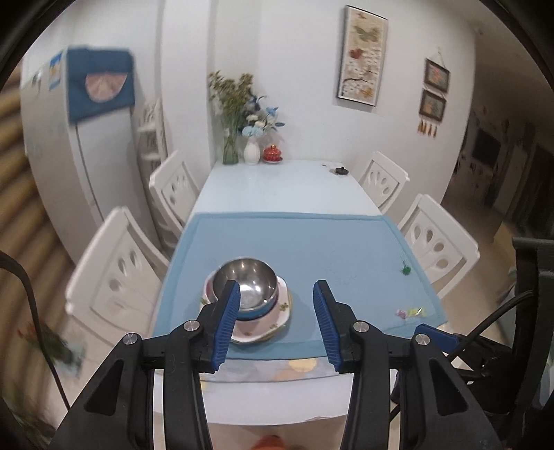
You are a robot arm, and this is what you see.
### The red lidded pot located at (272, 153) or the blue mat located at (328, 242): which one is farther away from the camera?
red lidded pot

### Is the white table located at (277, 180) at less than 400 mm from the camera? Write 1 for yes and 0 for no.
0

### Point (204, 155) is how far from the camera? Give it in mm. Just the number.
965

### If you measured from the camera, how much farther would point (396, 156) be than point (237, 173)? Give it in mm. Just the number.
185

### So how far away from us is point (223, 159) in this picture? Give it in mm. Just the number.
1081

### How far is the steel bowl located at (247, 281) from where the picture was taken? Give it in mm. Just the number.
376

